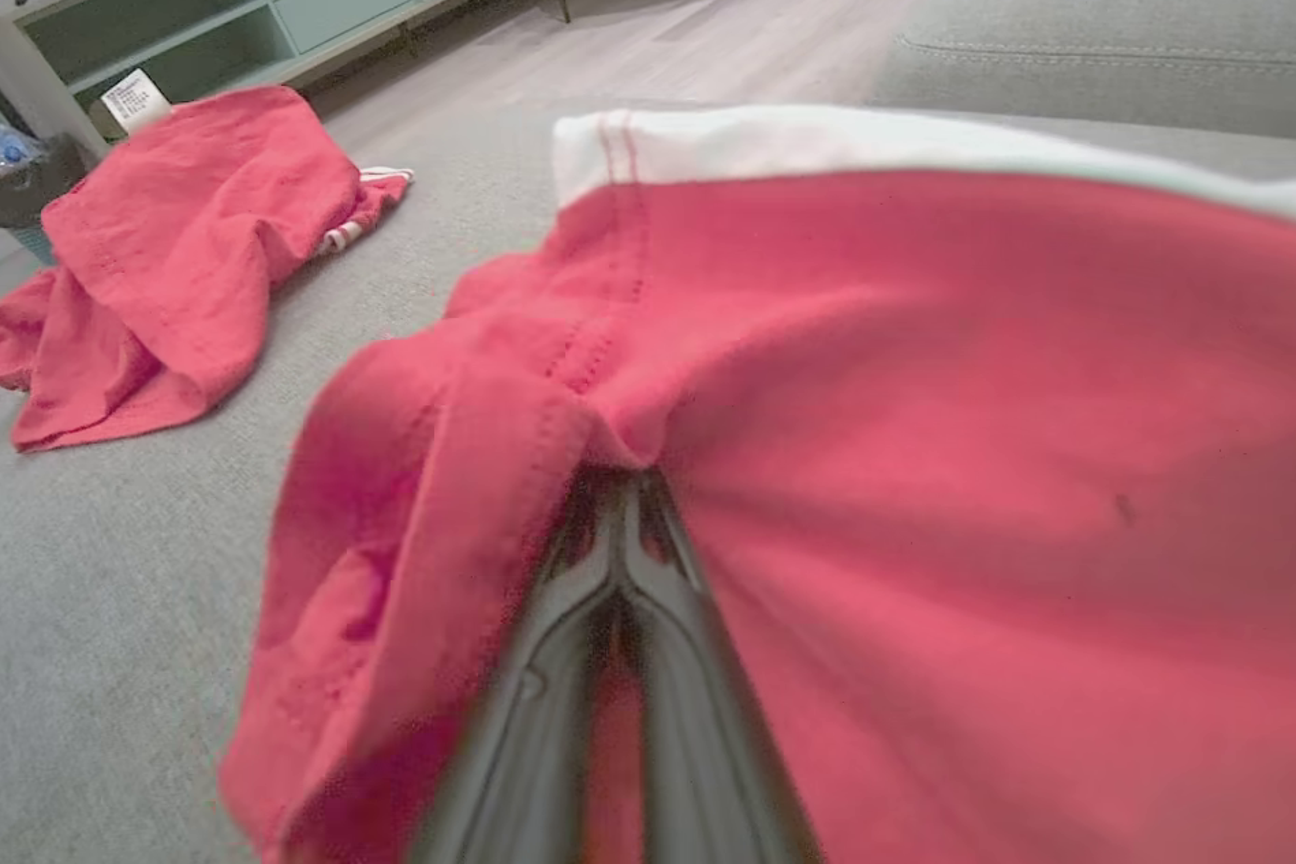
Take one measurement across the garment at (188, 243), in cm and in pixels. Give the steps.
Real size ~ 22.0 cm
Edges: (15, 445), (307, 105)
Size in the image = sqrt((307 - 15)**2 + (445 - 105)**2) = 448 px
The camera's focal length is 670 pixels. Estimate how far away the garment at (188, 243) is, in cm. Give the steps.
Distance from the camera = focal length * real size / size in the image = 670 * 22.0 / 448 = 32.9 cm
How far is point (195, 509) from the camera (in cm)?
21.2
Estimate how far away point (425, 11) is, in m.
2.057
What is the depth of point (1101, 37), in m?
0.375
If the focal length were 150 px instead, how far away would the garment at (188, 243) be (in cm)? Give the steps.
Distance from the camera = focal length * real size / size in the image = 150 * 22.0 / 448 = 7.4 cm
